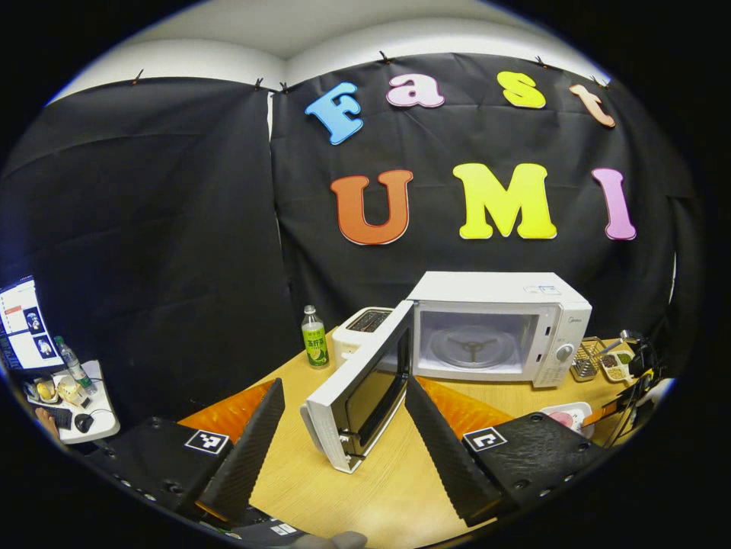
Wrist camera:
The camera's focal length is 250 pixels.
1. Calculate the distance from the point at column 307, row 453 to the microwave oven at column 498, row 328.
59.9 centimeters
